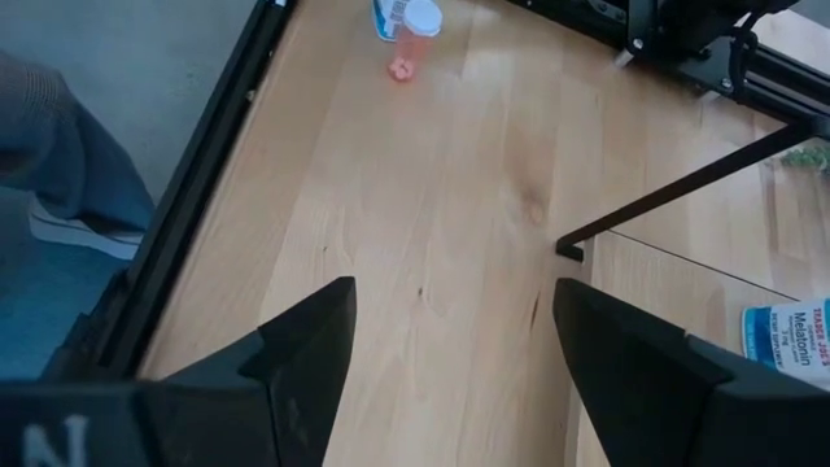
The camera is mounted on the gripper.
To be level with the small pink bottle, the gripper must still advance 21.8cm.
Depth aside, aligning with the small pink bottle needs a move of 0.6cm left and 8.3cm up.
